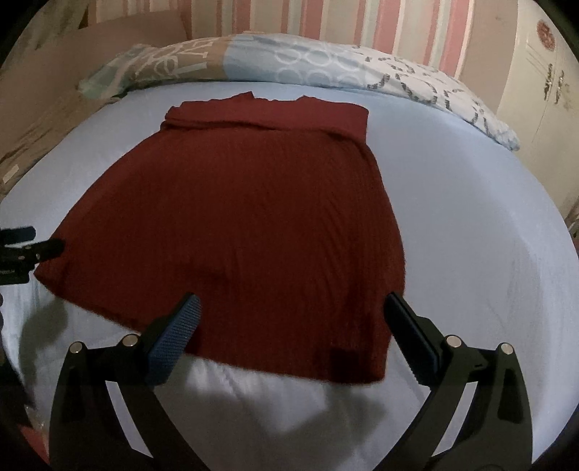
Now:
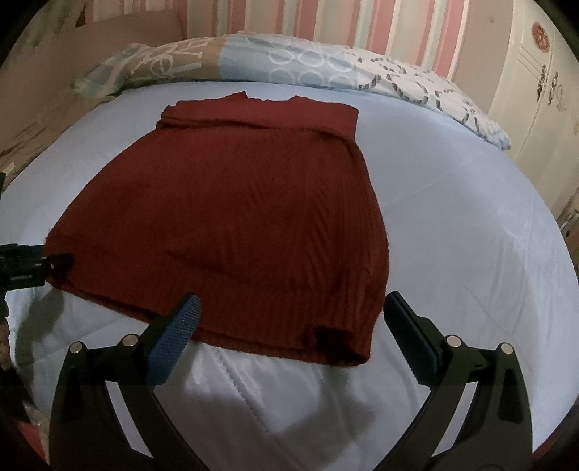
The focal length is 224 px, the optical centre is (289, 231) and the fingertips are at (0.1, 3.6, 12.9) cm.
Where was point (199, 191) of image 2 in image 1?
[205, 195]
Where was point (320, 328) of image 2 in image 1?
[333, 345]
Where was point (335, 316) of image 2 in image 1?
[350, 334]
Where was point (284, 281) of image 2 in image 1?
[295, 291]
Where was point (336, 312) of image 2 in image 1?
[351, 330]
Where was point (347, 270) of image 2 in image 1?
[361, 280]
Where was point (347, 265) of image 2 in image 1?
[361, 275]
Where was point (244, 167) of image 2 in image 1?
[251, 170]
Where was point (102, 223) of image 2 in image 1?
[103, 229]
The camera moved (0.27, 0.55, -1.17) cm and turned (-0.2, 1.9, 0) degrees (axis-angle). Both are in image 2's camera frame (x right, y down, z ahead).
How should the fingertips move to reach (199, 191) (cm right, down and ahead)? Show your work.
In image 1: (205, 195)
Lens distortion: small
Without the rotation = (205, 195) rotated by (0.2, -1.9, 0) degrees = (196, 194)
Parallax in x = 196 − 199 = -3 px, too small to triangulate
Depth ≈ 23.9 cm
Right of the camera ≈ -10.3 cm
Down from the camera ≈ -4.6 cm
From the fingertips = (right, down, depth) − fingertips = (-10.3, -4.6, 23.9) − (0.1, 3.6, 12.9) = (-10.4, -8.2, 11.0) cm
Between the fingers? no
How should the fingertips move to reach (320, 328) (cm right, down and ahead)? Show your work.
In image 1: (333, 345)
Lens distortion: too large to triangulate
Depth ≈ 14.4 cm
Right of the camera ≈ 2.1 cm
Down from the camera ≈ 6.7 cm
From the fingertips = (right, down, depth) − fingertips = (2.1, 6.7, 14.4) − (0.1, 3.6, 12.9) = (2.0, 3.1, 1.5) cm
Between the fingers? no
